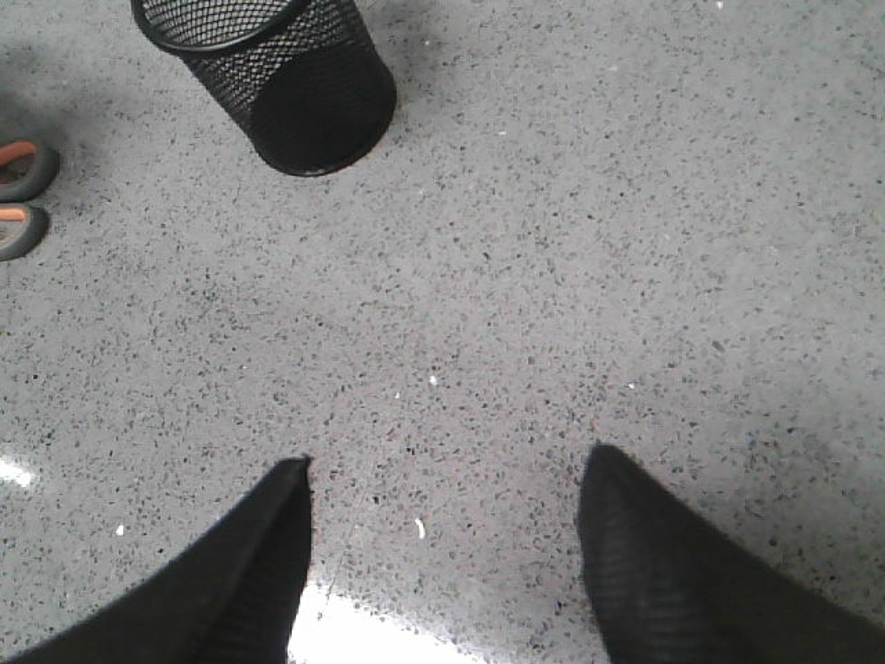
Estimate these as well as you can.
Measured sideways from the fingers, the position of the scissors at pixel (29, 162) is 24 cm left.
Measured along the approach axis, the fingertips are short of the scissors at pixel (29, 162) by 31 cm.
